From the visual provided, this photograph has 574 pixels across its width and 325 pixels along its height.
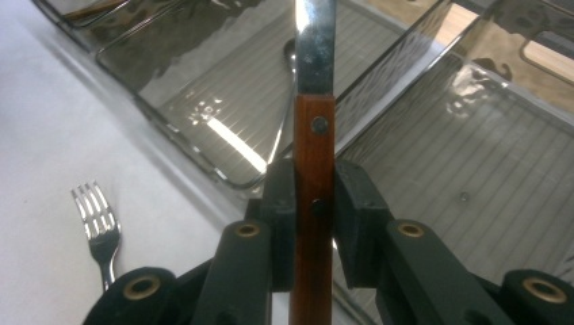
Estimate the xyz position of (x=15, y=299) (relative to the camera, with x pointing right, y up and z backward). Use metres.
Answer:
(-0.192, -0.097, -0.208)

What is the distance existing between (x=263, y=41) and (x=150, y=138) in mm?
152

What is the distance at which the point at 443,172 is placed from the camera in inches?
9.48

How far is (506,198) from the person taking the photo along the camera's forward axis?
0.230 m

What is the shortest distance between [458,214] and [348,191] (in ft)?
0.641

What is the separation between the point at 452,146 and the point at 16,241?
0.360m

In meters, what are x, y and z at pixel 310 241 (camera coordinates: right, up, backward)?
(0.007, -0.023, -0.087)

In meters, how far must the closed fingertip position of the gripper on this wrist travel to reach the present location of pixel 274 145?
0.146

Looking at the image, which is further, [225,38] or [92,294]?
[225,38]

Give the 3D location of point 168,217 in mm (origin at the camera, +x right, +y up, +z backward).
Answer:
(-93, -43, -231)

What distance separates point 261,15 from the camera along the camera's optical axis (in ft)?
1.068

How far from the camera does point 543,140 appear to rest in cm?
25.1

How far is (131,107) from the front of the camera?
11.01 inches

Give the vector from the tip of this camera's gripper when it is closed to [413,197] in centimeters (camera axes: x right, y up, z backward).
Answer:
(9.2, -2.1, -12.0)

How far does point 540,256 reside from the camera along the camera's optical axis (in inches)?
8.29

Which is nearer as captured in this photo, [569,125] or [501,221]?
[501,221]

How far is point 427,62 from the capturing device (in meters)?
0.293

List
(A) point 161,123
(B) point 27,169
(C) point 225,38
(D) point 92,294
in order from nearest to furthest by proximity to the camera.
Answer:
(A) point 161,123, (D) point 92,294, (B) point 27,169, (C) point 225,38

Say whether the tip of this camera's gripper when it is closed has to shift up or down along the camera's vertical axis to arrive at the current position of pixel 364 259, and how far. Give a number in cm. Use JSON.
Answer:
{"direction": "down", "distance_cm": 1.7}

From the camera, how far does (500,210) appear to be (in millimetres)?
226

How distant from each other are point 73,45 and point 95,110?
0.324 feet

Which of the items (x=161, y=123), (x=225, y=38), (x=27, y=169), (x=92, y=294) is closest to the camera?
(x=161, y=123)

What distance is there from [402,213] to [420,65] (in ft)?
0.513

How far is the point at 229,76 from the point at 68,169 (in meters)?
0.165

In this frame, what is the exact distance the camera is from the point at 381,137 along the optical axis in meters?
0.219

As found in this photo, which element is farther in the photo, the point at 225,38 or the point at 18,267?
the point at 225,38

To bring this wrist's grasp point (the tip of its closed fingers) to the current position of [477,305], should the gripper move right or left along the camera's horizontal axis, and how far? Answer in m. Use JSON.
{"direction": "right", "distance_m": 0.021}
